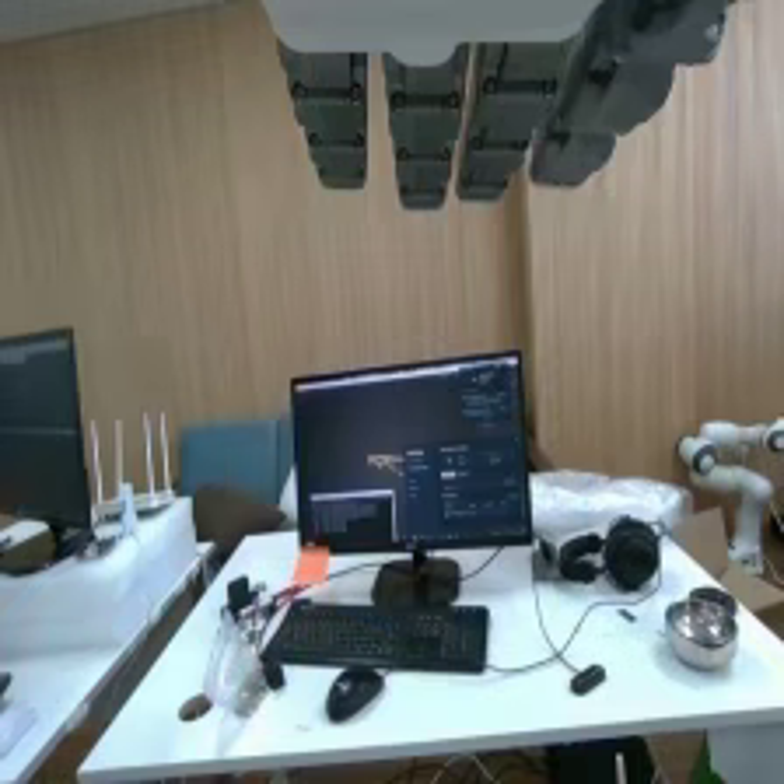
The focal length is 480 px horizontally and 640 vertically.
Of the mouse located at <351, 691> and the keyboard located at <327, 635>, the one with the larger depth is the keyboard.
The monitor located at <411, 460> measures 0.536 metres across.
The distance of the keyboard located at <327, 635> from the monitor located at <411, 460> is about 0.340 metres.
